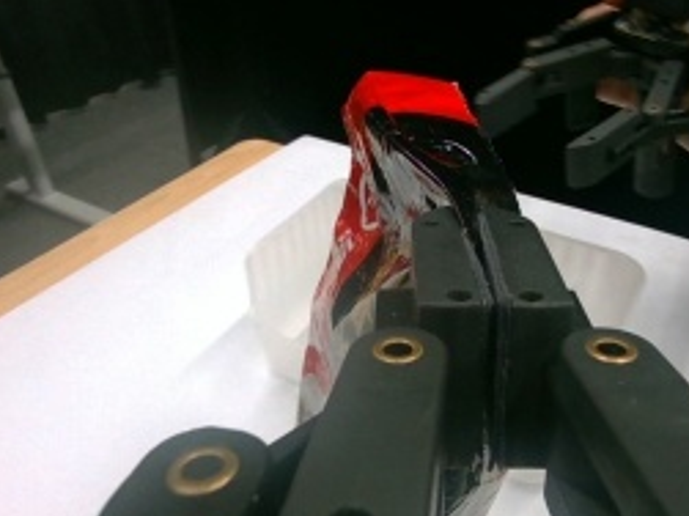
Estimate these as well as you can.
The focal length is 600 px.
Q1. Checking: how far is point (122, 97) from my camera right now?
(A) 2.64 metres
(B) 7.91 metres
(C) 4.57 metres
(D) 1.53 metres
A1. (A)

Q2. Do you think point (240, 75) or point (599, 407) is closer to the camera?
(A) point (599, 407)
(B) point (240, 75)
A2. (A)

Q3. which one closer to camera, point (39, 218) or point (193, 86)?
(A) point (39, 218)
(B) point (193, 86)
A3. (B)

